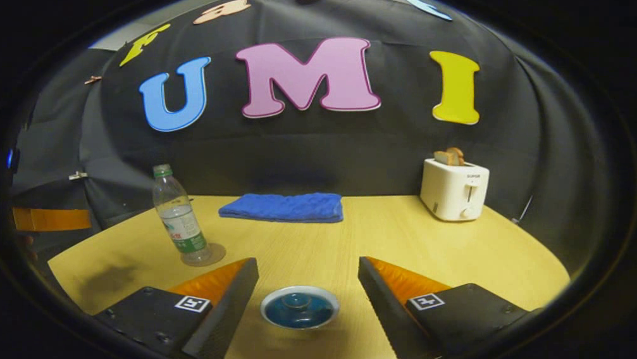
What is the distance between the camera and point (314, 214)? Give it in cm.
49.1 centimeters
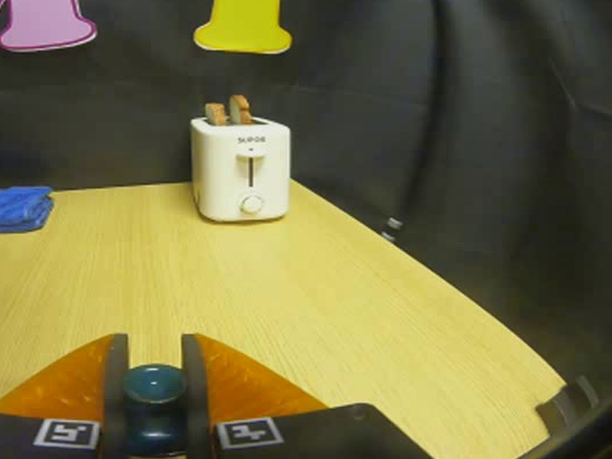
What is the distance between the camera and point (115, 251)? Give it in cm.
41.4 centimeters
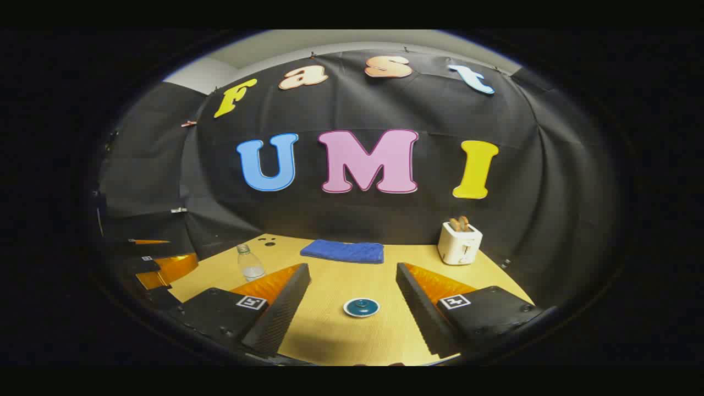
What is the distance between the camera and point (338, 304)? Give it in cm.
41.2 centimeters
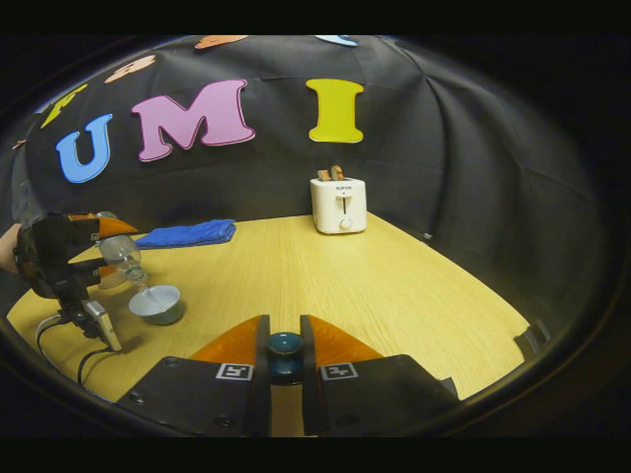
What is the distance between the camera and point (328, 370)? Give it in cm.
6.7 centimeters
